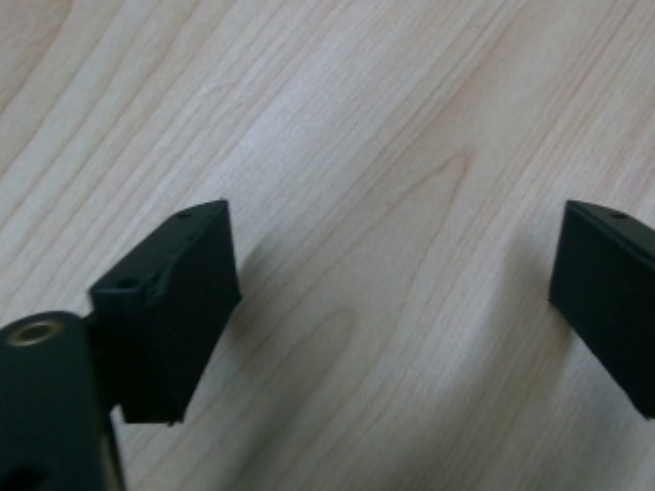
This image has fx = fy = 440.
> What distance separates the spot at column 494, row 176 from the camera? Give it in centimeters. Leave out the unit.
10.7
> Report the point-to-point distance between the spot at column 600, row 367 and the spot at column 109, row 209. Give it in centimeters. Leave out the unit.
12.0
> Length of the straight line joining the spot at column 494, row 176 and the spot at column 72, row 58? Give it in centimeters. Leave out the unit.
11.6
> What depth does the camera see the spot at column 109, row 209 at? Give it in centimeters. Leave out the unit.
11.2
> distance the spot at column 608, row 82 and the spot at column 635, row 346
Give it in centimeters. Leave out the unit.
7.8
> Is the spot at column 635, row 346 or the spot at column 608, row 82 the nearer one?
spot at column 635, row 346
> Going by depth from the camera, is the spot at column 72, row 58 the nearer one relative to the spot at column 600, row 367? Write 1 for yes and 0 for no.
0
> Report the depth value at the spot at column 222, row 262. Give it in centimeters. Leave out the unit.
8.8
